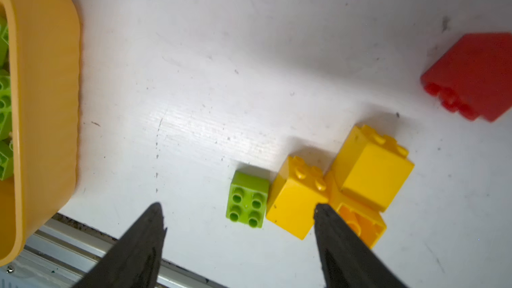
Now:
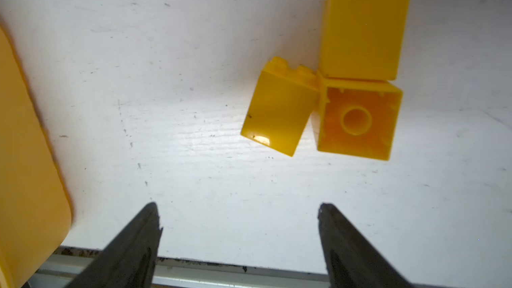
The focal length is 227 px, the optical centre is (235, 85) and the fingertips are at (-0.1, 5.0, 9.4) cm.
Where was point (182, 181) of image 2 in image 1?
[189, 201]
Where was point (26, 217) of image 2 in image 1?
[48, 186]
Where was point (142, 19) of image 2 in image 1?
[211, 71]
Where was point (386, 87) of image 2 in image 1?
[377, 219]
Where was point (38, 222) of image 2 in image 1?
[54, 191]
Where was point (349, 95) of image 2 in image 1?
[352, 214]
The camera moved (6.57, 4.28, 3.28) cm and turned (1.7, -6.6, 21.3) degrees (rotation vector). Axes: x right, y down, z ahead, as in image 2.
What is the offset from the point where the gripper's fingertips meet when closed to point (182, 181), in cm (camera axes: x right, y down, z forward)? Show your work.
Same point in image 1: (189, 201)
Lens distortion: small
With the camera's turn undone = (189, 201) rotated by (-1.7, 6.6, -21.3) degrees = (261, 213)
Disparity in x = 261 − 182 = 79 px
Pixels from centre = 261 − 235 = 26 px
Depth = (focal length × move right − pixels from centre × move ahead) ÷ disparity = (227 × 6.57 − 26 × 3.28) ÷ 79 = (1491.39 − 85.28) ÷ 79 = 1406.11 ÷ 79 = 17.8 cm
Right of the camera ≈ -4.2 cm
Down from the camera ≈ 7.0 cm
Offset = (right, down, depth) − fingertips = (-4.2, 7.0, 17.8) − (-0.1, 5.0, 9.4) = (-4.1, 2.0, 8.4) cm
If I closed now, would that point be between the fingertips? no
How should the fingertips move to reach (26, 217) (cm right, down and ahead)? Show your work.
Same point in image 1: (48, 186)
Lens distortion: small
With the camera's turn undone = (48, 186) rotated by (-1.7, 6.6, -21.3) degrees = (131, 240)
Disparity in x = 131 − 26 = 105 px
Pixels from centre = 131 − 235 = -104 px
Depth = (focal length × move right − pixels from centre × move ahead) ÷ disparity = (227 × 6.57 − (-104) × 3.28) ÷ 105 = (1491.39 − (-341.12)) ÷ 105 = 1832.51 ÷ 105 = 17.5 cm
Right of the camera ≈ -16.3 cm
Down from the camera ≈ 9.6 cm
Offset = (right, down, depth) − fingertips = (-16.3, 9.6, 17.5) − (-0.1, 5.0, 9.4) = (-16.2, 4.6, 8.1) cm
If I closed now, would that point be between the fingertips? no
